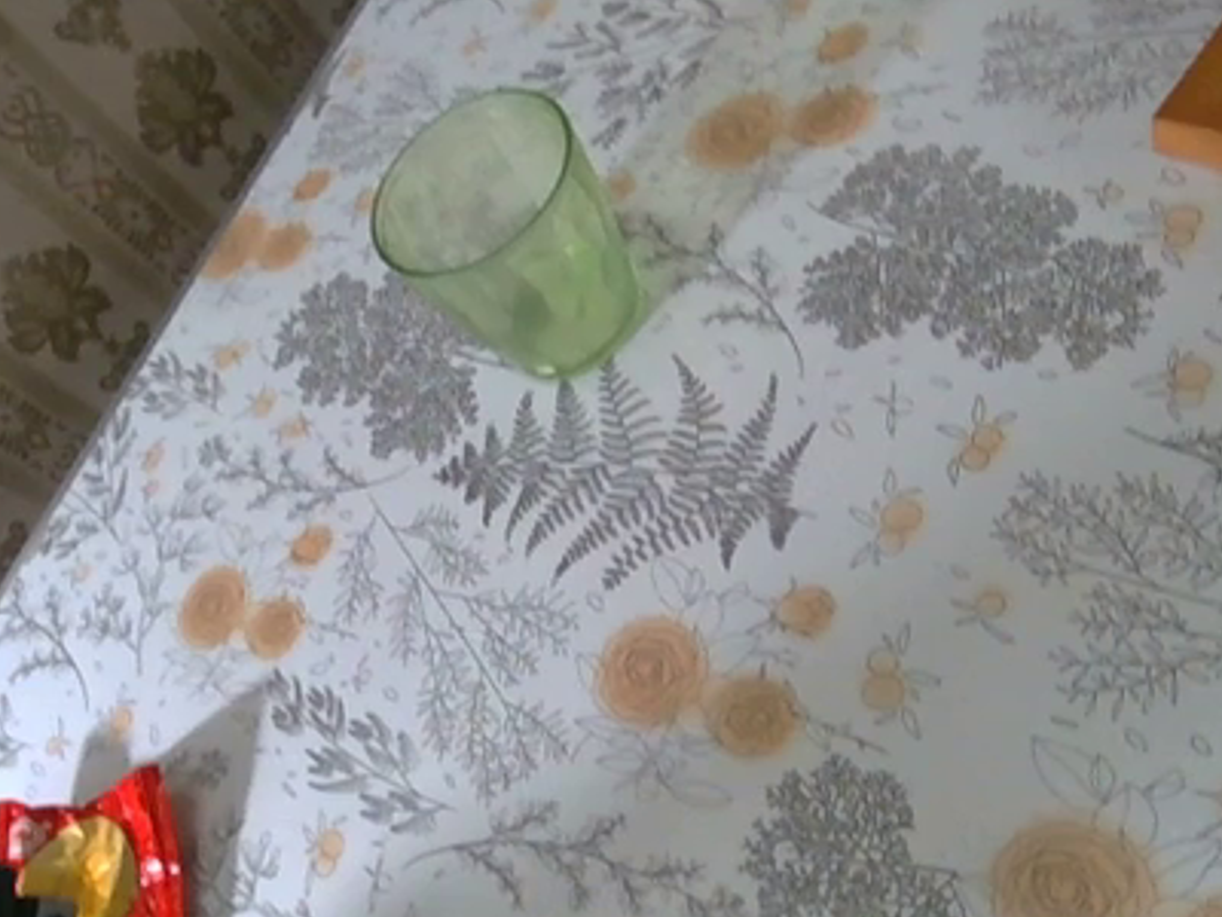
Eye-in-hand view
Operator: Looking at this image, is the green tumbler narrow enough for a gripper whose fingers open to 30mm? Write 1 for yes and 0 for no.
Robot: 0
Operator: With respect to the green tumbler, is the red wrapper on the right or the left as seen in the photo?
Robot: left
Operator: Using the green tumbler as the origin, is the red wrapper up or down along the image's vertical axis?
Robot: down
